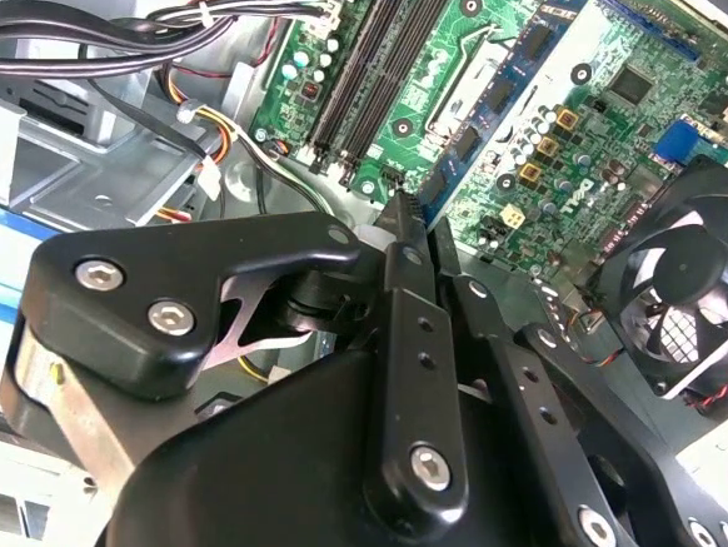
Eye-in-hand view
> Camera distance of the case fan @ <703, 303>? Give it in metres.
0.21
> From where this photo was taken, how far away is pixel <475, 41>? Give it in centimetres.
27
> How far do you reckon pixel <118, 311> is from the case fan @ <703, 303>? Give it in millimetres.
235
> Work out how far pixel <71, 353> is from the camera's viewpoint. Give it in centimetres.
7
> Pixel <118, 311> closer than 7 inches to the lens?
Yes.
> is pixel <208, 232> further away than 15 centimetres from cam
No.
